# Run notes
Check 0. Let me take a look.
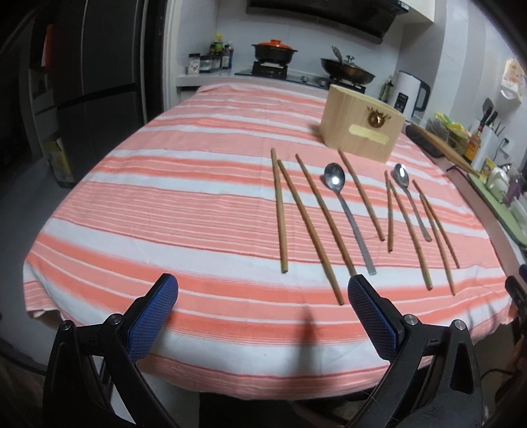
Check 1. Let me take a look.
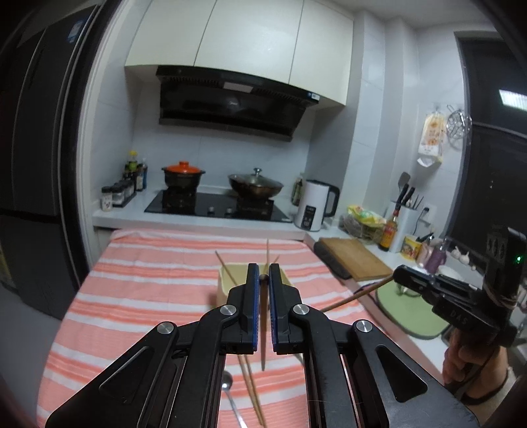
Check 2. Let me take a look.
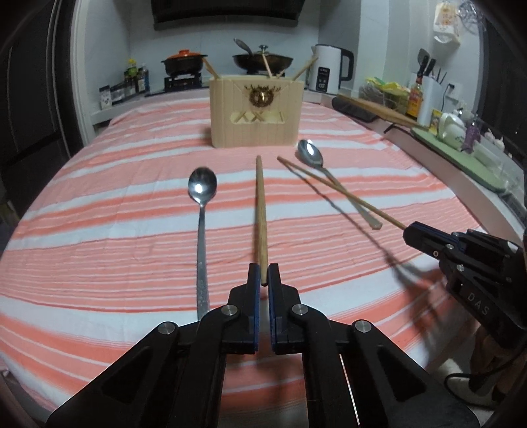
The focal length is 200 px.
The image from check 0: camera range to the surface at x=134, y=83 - 64.9 centimetres
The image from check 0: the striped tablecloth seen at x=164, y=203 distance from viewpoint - 21.8 centimetres
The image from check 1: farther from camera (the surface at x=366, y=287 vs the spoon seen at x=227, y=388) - The surface at x=366, y=287
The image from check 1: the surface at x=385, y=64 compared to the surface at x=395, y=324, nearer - The surface at x=395, y=324
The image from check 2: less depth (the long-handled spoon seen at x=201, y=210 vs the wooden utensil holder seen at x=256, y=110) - The long-handled spoon
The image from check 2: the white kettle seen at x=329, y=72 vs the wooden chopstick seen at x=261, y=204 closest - The wooden chopstick
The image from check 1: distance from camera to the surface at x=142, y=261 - 59.2 centimetres
